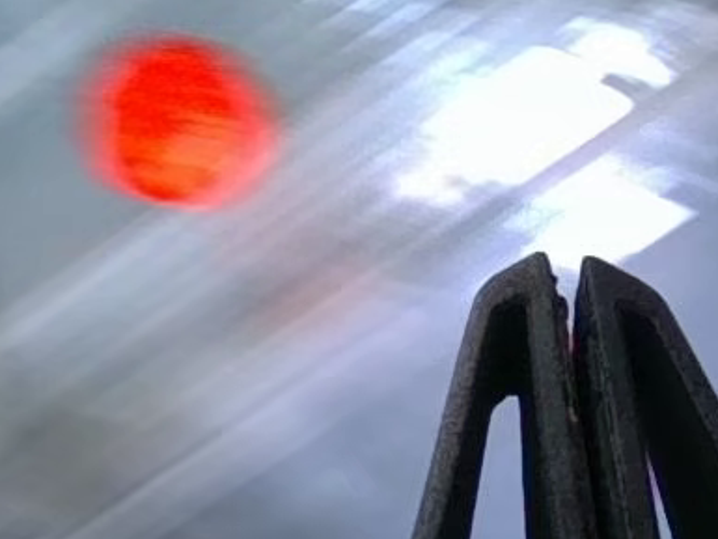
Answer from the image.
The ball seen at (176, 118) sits 59.6 cm from the camera.
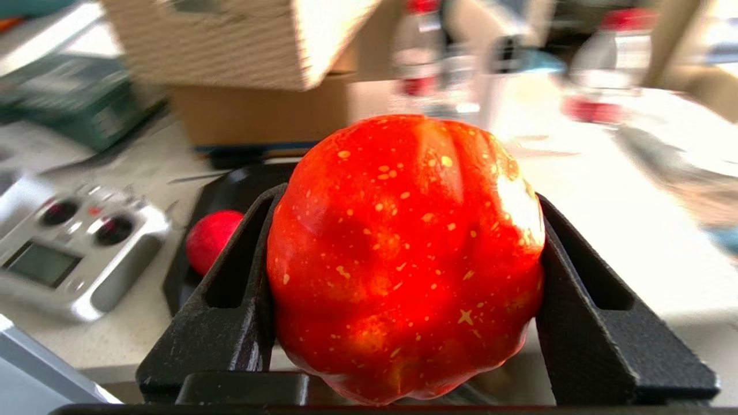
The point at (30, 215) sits 51.0 cm from the camera.
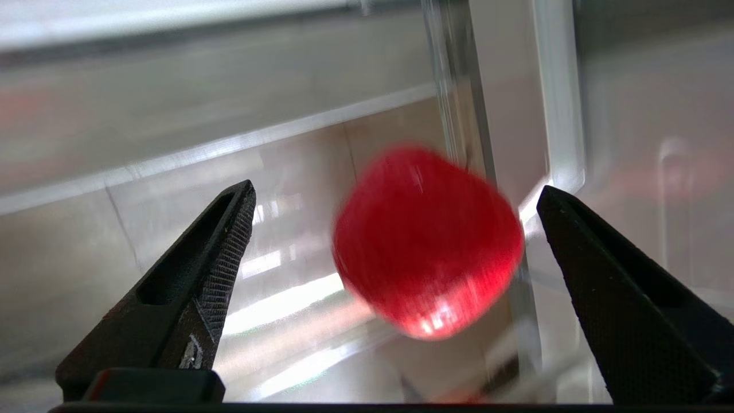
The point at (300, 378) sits 110.2 cm from the camera.
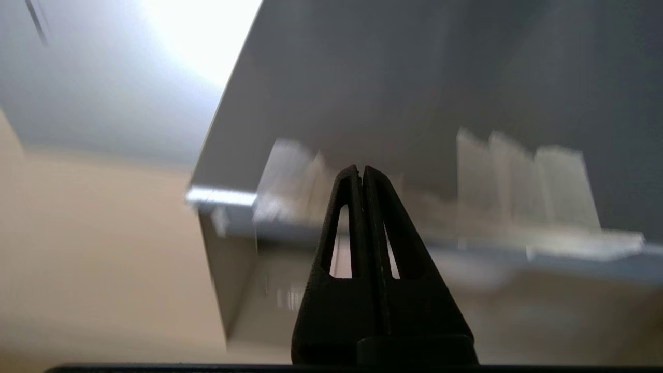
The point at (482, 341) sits 122.9 cm from the camera.
